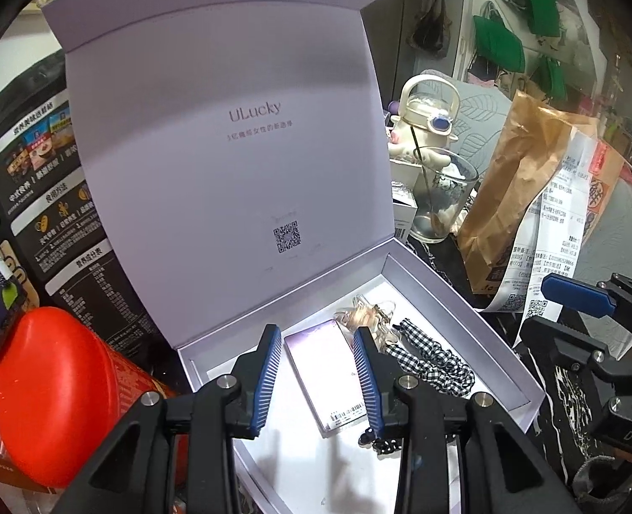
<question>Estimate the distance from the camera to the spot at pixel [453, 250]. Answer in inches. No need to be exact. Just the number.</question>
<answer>13</answer>
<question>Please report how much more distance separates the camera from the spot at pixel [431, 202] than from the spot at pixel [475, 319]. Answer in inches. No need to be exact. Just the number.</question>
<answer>4</answer>
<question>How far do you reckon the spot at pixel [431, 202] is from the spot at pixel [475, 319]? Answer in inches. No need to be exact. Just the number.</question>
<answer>6</answer>
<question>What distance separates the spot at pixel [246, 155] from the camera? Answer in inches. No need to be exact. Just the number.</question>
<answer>6</answer>
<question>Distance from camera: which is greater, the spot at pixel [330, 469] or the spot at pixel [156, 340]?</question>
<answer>spot at pixel [156, 340]</answer>
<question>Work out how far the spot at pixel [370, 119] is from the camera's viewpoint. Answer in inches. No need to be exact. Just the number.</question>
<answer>7</answer>
